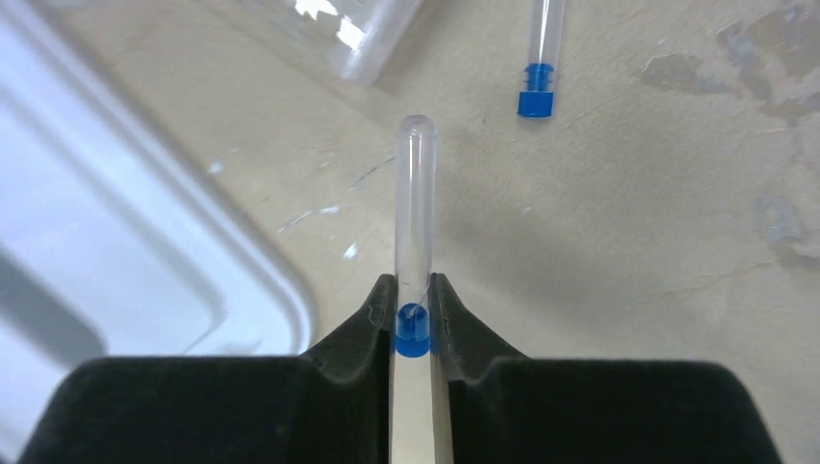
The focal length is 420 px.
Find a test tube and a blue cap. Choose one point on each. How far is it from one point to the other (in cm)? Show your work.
Test tube: pixel (417, 340), depth ≈ 12.9 cm
Blue cap: pixel (534, 101), depth ≈ 15.8 cm
Difference in the image plane ≈ 9.4 cm
Depth difference = 15.8 - 12.9 = 2.9 cm
Total distance = √(difference in the image plane² + depth difference²) = √(9.4² + 2.9²) = 9.8 cm
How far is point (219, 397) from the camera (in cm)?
3.3
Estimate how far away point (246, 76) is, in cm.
17.2
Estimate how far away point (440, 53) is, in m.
0.163
